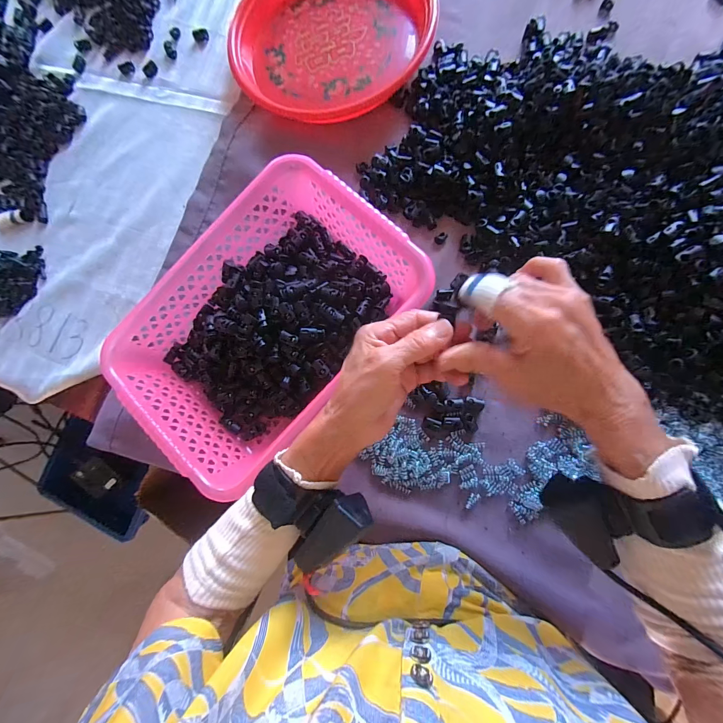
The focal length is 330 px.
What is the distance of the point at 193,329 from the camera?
395mm

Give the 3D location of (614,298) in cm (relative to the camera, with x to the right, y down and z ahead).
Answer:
(26.0, -6.5, 34.0)

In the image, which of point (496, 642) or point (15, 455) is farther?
point (15, 455)

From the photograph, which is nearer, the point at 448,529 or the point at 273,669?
the point at 273,669

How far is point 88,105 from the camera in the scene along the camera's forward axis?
1.556 feet

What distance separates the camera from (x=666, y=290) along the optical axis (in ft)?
1.040

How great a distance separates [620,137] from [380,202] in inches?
10.04

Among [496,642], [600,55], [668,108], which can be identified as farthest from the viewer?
[600,55]

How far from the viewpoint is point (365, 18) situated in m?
0.427

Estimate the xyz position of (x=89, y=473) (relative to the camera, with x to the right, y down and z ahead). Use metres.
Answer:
(-0.577, 0.237, 0.701)

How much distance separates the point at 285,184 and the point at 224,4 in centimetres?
35.7

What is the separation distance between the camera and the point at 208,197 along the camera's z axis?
430 millimetres

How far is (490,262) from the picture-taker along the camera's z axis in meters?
0.366

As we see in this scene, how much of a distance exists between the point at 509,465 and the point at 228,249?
38.4 cm

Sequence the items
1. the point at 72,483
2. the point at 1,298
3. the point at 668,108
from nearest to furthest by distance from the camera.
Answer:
the point at 668,108 < the point at 1,298 < the point at 72,483

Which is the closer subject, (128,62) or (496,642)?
(496,642)

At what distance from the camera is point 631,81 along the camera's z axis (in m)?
0.337

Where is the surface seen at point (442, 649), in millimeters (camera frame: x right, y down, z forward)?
(60, 215, 247)

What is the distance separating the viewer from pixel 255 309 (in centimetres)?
35.3

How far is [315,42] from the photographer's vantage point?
0.435 meters

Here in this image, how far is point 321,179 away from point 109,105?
0.392m

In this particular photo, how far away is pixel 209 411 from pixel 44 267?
327 millimetres

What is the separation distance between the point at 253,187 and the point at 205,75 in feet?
0.897
